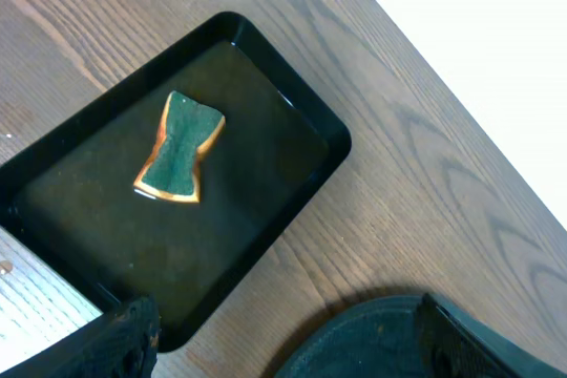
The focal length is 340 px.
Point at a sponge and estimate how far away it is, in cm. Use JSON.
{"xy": [192, 122], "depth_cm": 30.5}
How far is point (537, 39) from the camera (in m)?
0.366
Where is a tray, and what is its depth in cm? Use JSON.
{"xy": [131, 246], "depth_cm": 29.4}
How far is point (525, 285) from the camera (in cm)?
46.6
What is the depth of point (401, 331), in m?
0.378
